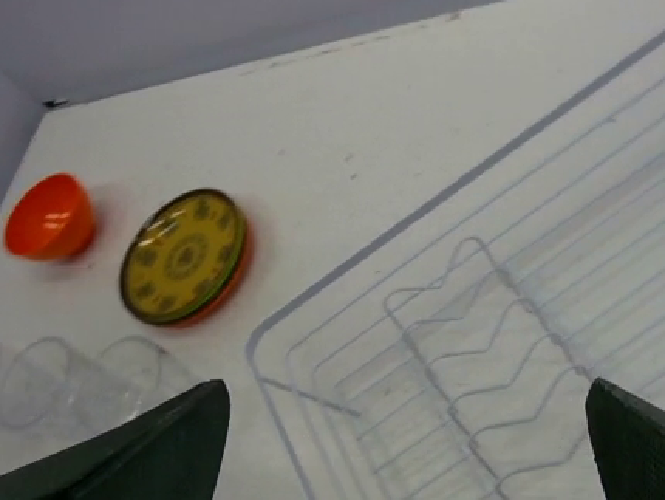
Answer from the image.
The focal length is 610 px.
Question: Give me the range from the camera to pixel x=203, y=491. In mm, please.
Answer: Approximately 129 millimetres.

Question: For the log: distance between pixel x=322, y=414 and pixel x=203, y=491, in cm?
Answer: Approximately 37.7 centimetres.

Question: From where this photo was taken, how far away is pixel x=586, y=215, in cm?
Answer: Pixel x=586, y=215 sits about 47.2 centimetres away.

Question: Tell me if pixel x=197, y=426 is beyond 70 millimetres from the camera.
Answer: Yes

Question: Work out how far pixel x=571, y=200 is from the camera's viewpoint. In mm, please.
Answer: About 485 millimetres.

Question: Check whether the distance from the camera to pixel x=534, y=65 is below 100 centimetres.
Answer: Yes

